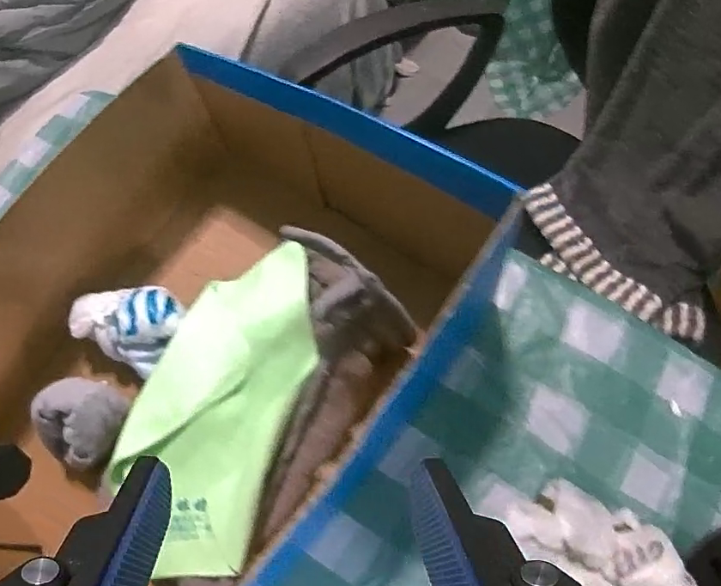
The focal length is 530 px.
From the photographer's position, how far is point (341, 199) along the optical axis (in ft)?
1.080

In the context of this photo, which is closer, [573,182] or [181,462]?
[181,462]

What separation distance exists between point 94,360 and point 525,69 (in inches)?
54.98

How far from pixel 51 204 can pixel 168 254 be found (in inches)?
3.78

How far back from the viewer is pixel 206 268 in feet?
1.129

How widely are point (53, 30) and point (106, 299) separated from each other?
85.6cm

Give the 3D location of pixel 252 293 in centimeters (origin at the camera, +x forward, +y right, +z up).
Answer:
(27.4, -5.6, 0.0)

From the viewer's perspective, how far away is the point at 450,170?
0.230 meters

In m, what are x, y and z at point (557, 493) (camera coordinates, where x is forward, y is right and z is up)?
(0.241, 0.102, -0.097)

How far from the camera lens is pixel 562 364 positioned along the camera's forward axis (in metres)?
0.293

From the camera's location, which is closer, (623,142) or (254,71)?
(254,71)

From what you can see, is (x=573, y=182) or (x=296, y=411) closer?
(x=296, y=411)

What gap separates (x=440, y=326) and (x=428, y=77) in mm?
1356

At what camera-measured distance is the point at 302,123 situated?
278 millimetres

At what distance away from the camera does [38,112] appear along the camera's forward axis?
2.760ft

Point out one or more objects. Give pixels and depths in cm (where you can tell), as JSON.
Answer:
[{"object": "lime green cloth", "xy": [225, 367], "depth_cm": 26.2}, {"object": "crumpled white cloth", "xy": [594, 539], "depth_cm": 21.4}, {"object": "blue-rimmed cardboard box", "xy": [345, 105]}, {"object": "grey garment", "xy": [354, 307], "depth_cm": 25.4}, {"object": "balled grey sock", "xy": [79, 423], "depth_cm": 25.4}]

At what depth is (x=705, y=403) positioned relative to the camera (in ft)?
0.893

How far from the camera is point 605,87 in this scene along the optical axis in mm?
528
